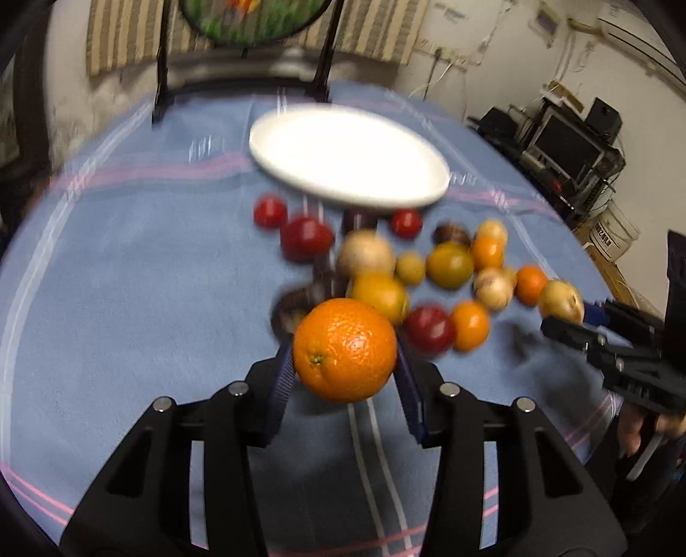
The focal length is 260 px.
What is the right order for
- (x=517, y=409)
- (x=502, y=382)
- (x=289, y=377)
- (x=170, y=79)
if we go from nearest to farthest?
(x=517, y=409)
(x=289, y=377)
(x=502, y=382)
(x=170, y=79)

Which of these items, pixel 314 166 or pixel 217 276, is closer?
pixel 217 276

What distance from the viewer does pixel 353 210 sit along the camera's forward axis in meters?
0.23

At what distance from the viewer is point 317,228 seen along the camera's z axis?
0.19 meters

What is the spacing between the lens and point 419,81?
3.335 feet

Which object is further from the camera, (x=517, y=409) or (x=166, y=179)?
(x=166, y=179)

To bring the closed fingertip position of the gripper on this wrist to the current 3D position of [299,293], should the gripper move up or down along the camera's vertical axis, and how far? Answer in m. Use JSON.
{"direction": "up", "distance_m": 0.022}

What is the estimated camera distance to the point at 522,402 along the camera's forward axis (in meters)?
0.07

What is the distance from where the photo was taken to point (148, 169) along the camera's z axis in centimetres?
23.7

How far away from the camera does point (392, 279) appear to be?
0.17 m

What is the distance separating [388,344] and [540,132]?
178.3 cm

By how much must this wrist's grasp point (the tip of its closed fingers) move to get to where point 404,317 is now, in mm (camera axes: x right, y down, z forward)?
(40, -5, 36)

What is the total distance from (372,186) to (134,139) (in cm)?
37.7

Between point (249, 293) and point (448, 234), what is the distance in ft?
0.63

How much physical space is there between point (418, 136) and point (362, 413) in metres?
0.48

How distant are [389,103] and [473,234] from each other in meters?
0.45

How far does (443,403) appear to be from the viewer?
0.07 meters

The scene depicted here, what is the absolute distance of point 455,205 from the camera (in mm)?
316

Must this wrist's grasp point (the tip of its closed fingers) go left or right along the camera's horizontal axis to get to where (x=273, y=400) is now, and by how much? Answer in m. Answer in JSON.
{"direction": "left", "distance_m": 0.022}

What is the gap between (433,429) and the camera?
0.209ft

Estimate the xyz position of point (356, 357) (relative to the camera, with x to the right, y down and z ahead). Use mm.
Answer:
(5, 31, 94)

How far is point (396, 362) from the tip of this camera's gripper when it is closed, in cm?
3.4

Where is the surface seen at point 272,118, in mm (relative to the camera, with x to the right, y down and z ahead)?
(-96, -211, 308)

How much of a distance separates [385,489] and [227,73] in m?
1.30

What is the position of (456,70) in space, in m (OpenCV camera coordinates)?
(0.590, -1.046, 0.979)

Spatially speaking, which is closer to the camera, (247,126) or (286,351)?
(286,351)

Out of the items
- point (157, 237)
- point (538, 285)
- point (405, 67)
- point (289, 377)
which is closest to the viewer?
point (289, 377)
